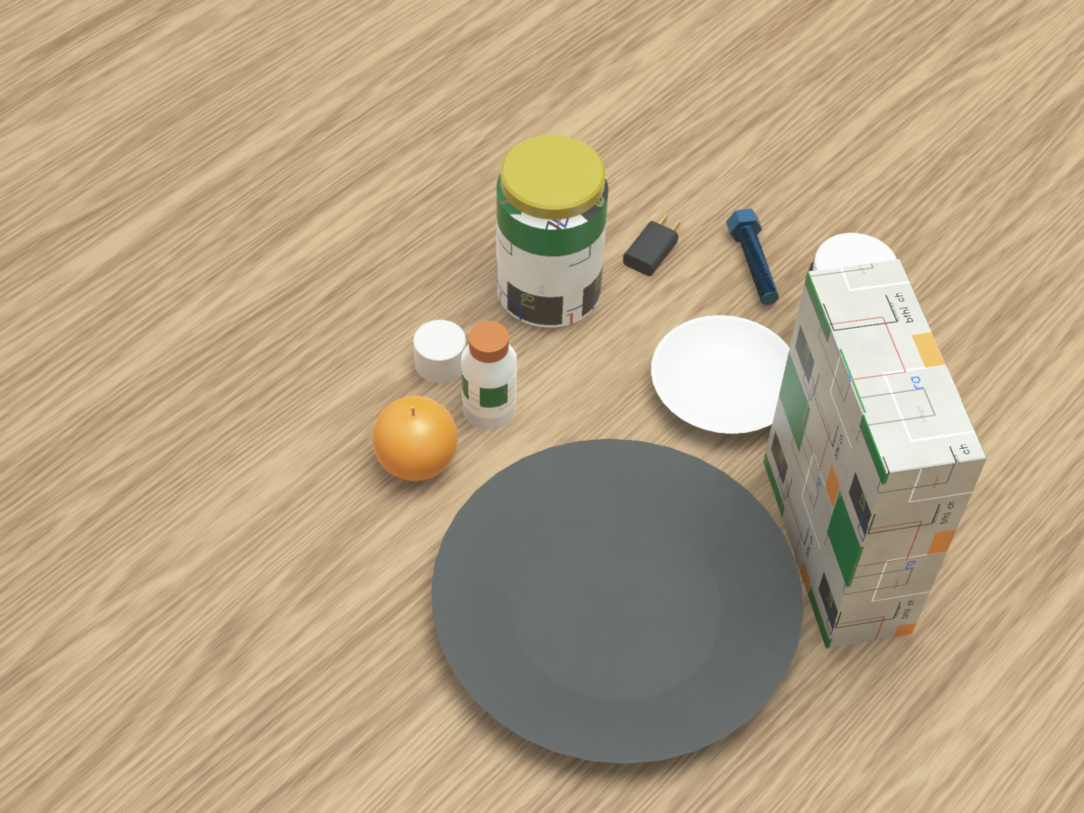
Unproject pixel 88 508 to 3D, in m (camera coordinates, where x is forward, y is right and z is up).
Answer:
(1.194, -0.340, -0.076)

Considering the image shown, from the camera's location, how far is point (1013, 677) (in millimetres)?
1125

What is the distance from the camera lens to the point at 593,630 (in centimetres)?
113.6

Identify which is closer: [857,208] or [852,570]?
[852,570]

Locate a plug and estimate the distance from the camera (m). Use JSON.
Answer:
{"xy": [651, 247], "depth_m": 1.342}

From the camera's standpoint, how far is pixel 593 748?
1065 mm

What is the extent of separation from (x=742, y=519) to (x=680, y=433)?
0.101 meters

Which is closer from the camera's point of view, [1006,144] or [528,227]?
[528,227]

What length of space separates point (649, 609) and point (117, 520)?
1.316ft

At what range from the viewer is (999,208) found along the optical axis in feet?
4.593

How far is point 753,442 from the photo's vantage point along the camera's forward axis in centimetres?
124.3

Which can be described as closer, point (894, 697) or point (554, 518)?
point (894, 697)

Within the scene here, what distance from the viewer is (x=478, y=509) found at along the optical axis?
1176mm

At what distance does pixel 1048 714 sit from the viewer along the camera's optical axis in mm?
1109

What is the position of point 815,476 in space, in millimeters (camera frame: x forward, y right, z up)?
(1101, 189, -48)

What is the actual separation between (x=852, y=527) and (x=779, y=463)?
0.158m

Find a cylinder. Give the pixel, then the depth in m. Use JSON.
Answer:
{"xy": [439, 350], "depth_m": 1.251}

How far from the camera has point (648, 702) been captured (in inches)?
43.36

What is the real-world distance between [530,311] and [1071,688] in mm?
500
